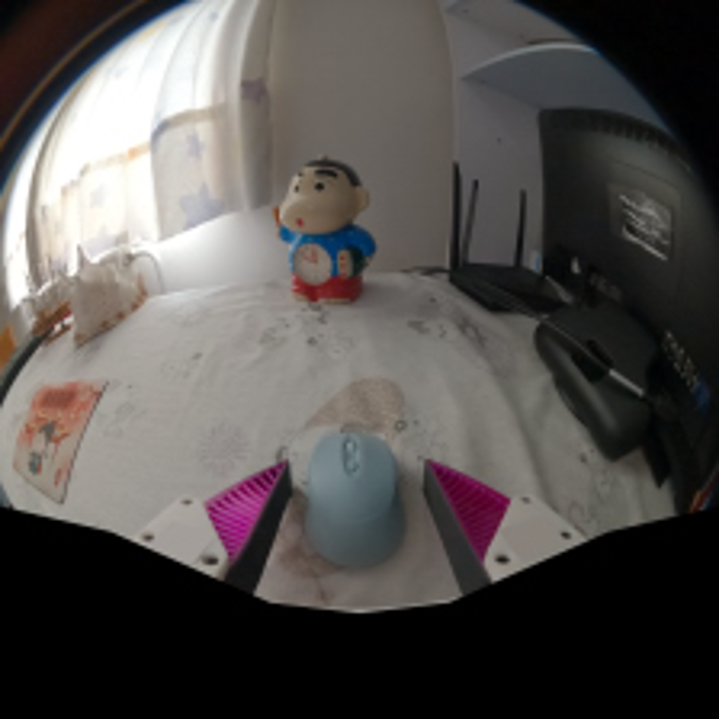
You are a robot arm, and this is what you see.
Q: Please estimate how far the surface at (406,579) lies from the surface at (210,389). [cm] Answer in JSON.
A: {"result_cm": 25.2}
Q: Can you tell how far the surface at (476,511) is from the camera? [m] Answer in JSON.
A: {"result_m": 0.094}
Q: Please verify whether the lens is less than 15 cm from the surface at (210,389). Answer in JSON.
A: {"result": false}
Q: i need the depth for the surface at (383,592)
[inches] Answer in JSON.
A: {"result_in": 4.9}
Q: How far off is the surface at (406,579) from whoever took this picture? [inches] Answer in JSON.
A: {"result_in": 5.2}
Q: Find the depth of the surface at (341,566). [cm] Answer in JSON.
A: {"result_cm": 13.9}
